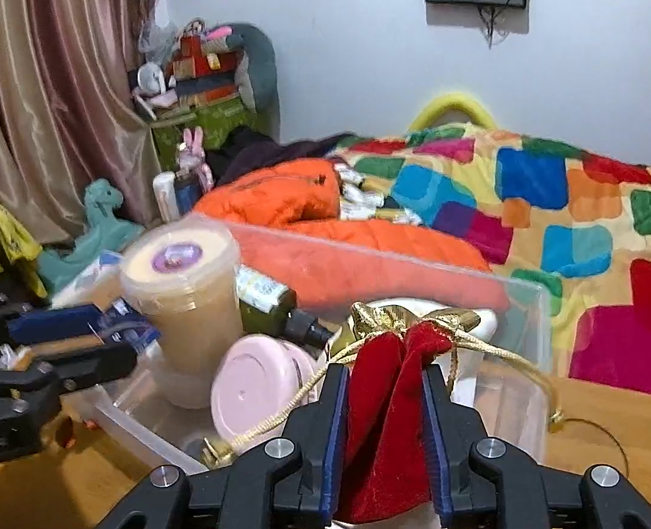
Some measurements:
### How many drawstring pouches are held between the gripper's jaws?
One

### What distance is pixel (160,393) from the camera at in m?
around 0.23 m

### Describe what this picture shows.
A gripper holds a red velvet pouch with gold trim over a clear plastic bin of containers and bottles on a wooden table, with a colourful patchwork-patterned bedspread, an orange puffy item and plush toys behind it.

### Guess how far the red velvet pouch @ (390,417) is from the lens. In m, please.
around 0.10 m

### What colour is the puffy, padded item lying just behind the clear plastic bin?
Orange

